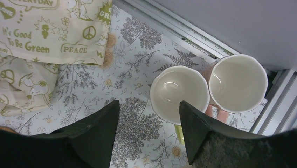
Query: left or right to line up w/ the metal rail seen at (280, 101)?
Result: Right.
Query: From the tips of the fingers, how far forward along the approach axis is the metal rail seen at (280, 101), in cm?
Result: 9.7 centimetres.
